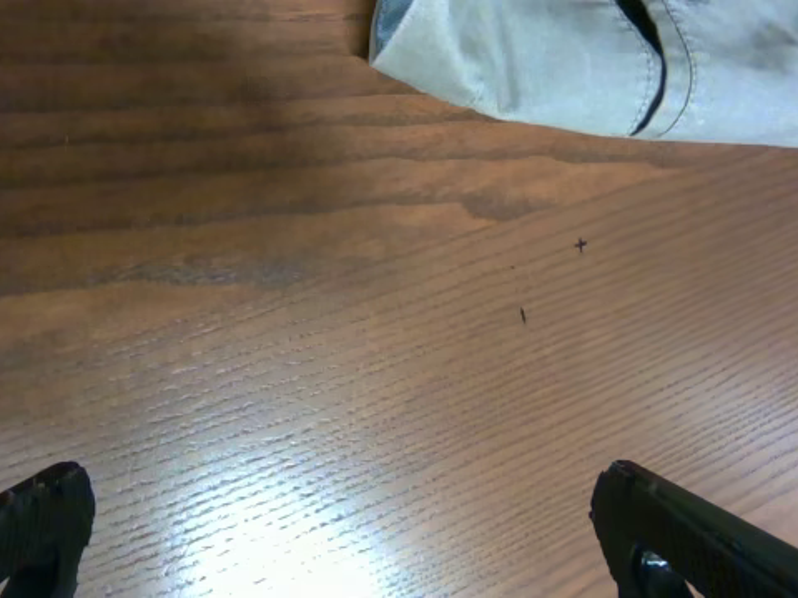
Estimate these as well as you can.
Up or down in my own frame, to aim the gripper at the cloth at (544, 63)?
up
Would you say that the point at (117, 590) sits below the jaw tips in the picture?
yes
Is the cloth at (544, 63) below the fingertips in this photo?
no
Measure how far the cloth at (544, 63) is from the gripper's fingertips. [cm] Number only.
16.0
